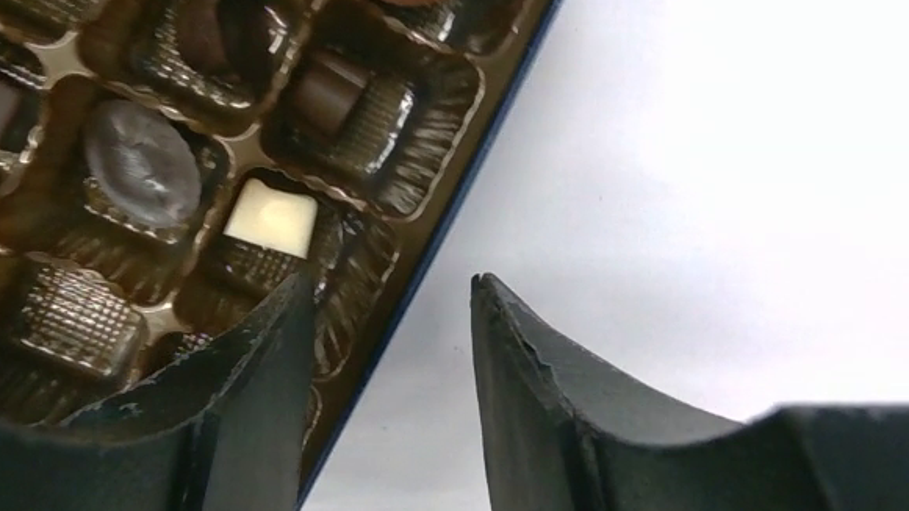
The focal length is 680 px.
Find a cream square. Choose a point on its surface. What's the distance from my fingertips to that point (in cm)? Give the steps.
Where the fingertips would meet: at (391, 286), depth: about 15.0 cm
Cream square: at (271, 216), depth: about 16.6 cm
Ahead = object depth - fingertip depth = 16.6 - 15.0 = 1.6 cm
Right of the fingertips: about -3.0 cm
Down from the fingertips: about -1.5 cm
Straight-line distance = sqrt(ahead^2 + right^2 + down^2) = sqrt(1.6^2 + (-3.0)^2 + (-1.5)^2) = 3.7 cm
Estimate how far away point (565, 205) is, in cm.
22.1
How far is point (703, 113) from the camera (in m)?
0.226
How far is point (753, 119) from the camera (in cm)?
23.0
